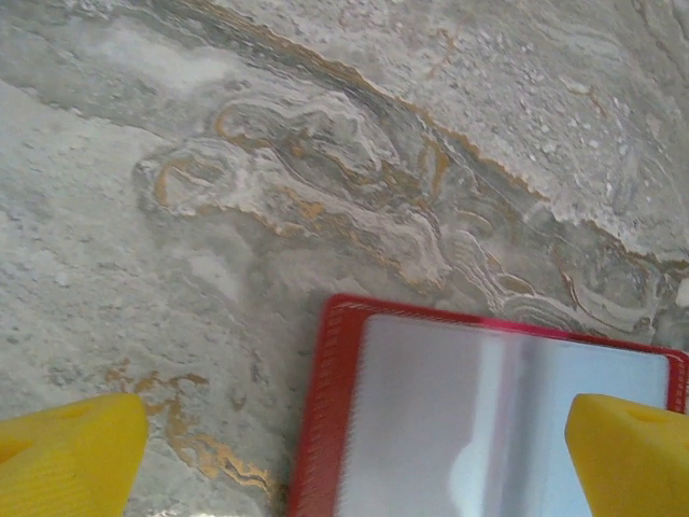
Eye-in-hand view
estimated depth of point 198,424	0.124 meters.
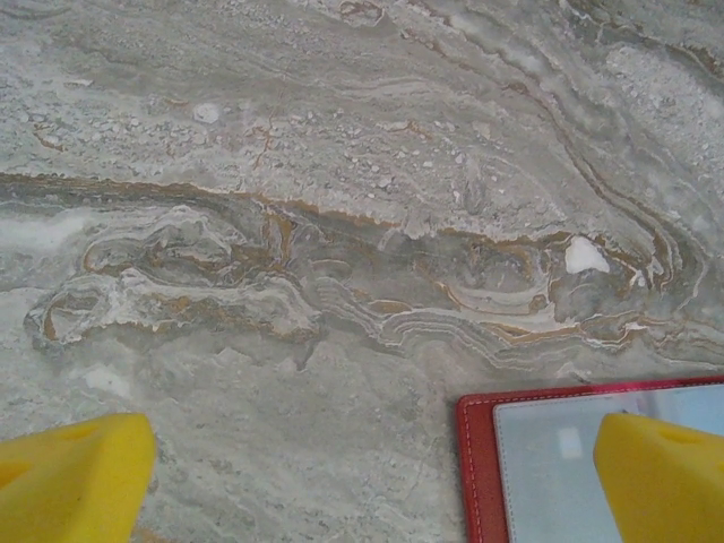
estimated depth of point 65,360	0.157 meters.
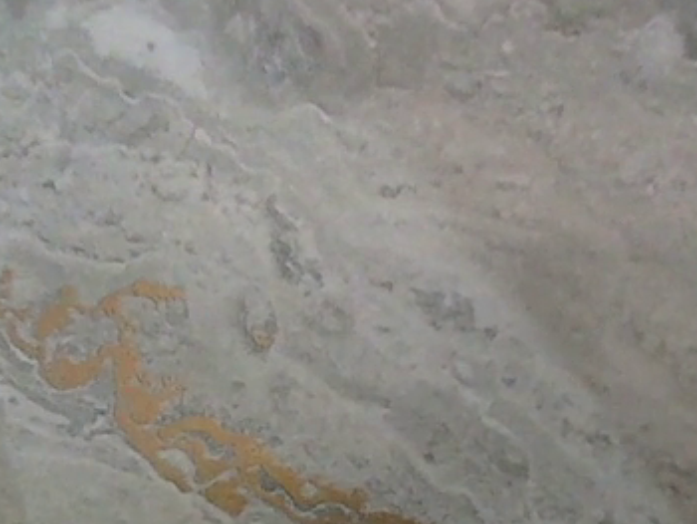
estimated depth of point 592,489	0.091 meters.
